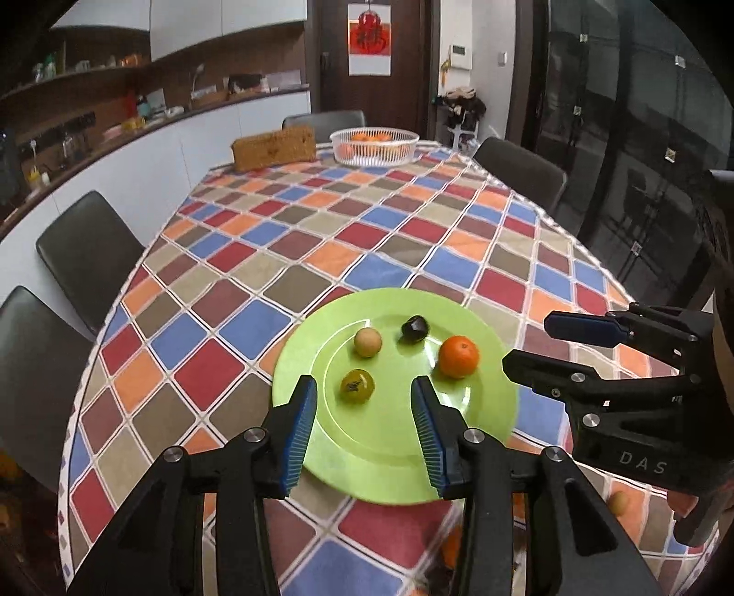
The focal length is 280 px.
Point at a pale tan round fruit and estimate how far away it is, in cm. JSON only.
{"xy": [367, 342], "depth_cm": 25.9}
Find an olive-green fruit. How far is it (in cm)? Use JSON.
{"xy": [356, 386], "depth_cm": 22.3}
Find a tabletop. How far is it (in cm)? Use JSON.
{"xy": [413, 216], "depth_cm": 48.4}
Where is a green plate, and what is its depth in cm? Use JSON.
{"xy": [394, 477], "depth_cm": 18.2}
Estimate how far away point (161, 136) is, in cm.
105.9
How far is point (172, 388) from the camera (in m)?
0.245
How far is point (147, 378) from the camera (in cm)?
25.0
